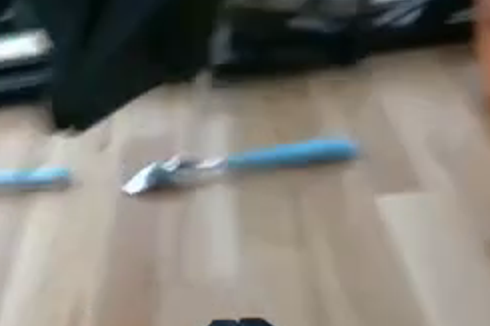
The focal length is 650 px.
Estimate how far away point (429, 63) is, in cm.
52.5
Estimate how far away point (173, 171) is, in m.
0.452
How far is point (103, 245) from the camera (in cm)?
40.0
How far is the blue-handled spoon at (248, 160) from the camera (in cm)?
43.9
